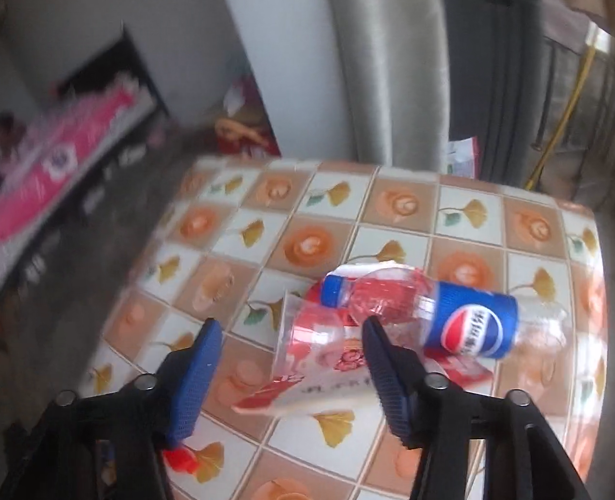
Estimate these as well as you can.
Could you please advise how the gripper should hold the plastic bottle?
Gently around its middle, without crushing it.

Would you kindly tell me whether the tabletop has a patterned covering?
Yes, the tabletop has a patterned covering.

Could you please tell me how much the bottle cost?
Sorry, the photo can't show its price.

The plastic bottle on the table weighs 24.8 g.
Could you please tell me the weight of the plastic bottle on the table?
24.8 g

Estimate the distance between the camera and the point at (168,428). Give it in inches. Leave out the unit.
2.3

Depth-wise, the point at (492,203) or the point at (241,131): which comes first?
point at (492,203)

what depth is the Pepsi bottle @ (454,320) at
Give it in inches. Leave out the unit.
7.6

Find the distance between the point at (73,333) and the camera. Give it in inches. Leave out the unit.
38.6

